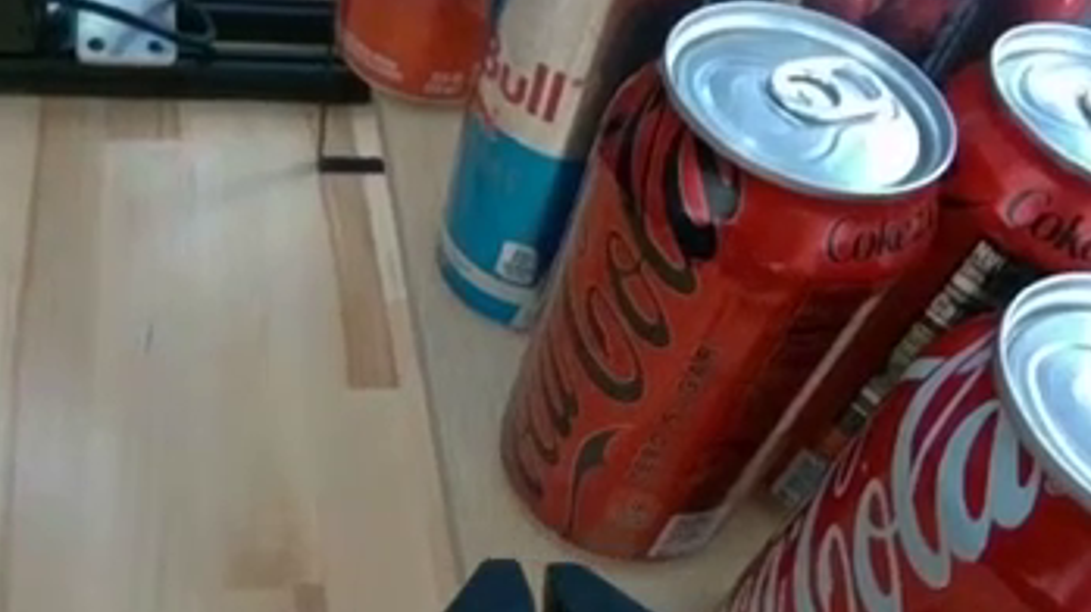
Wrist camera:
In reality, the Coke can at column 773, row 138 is 55 millimeters wide.
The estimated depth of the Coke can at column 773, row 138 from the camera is 171 millimeters.
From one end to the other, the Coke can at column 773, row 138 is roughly 125 millimeters.
